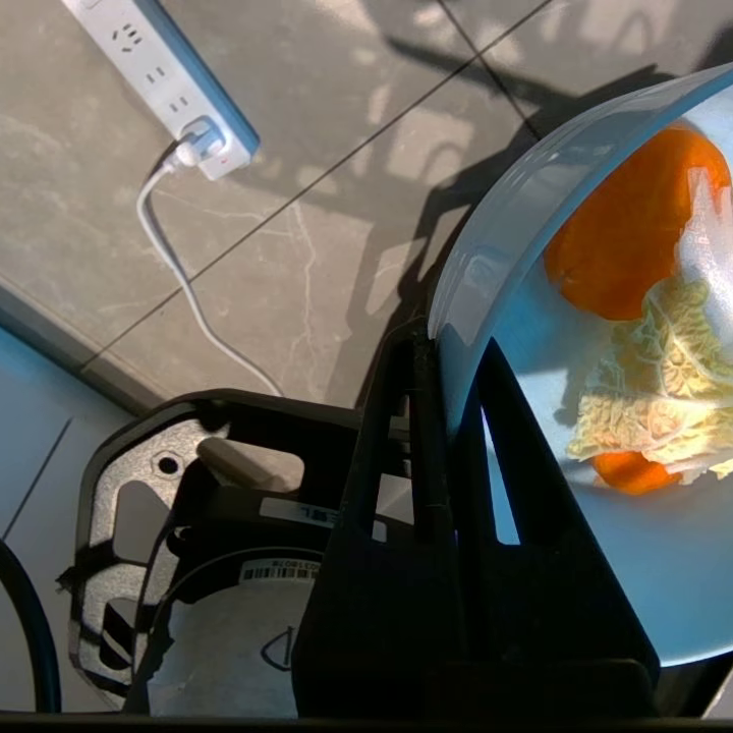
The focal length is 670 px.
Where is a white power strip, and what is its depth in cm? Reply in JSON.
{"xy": [133, 32], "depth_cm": 54.8}
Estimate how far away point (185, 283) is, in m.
0.769
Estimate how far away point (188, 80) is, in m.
0.572
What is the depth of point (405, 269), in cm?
72.4
